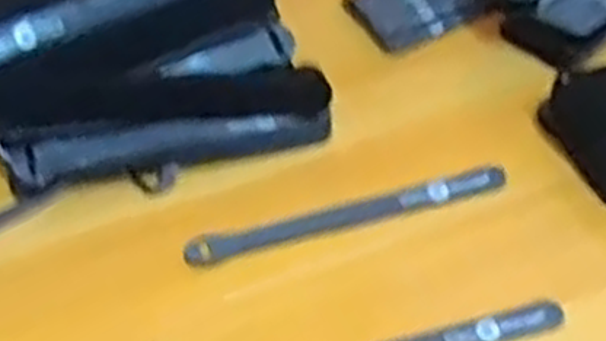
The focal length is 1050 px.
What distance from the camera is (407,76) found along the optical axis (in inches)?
28.22

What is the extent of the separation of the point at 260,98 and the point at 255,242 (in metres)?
0.098

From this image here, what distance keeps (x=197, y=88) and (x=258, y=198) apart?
7.9 cm

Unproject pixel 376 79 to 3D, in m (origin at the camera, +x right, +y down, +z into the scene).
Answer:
(0.050, -0.062, 0.717)

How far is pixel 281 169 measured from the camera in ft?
2.203

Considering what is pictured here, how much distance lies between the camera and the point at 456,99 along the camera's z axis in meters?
0.700

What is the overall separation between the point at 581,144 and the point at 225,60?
23.1 cm

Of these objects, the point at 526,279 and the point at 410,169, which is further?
the point at 410,169

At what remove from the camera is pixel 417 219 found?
629mm

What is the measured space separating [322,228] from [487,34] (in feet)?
0.659

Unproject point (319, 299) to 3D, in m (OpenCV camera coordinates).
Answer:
(0.010, 0.074, 0.597)

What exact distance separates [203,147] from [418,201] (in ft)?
0.465

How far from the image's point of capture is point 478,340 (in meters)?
0.568

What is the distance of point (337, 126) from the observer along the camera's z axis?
690 millimetres

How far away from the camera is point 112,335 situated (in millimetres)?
580

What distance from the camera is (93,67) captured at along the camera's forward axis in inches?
25.64

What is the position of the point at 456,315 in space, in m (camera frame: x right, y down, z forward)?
(0.087, 0.082, 0.586)

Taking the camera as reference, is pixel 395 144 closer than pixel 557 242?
No

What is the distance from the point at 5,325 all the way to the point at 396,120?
279mm

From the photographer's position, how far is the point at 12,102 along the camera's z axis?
64.0 cm
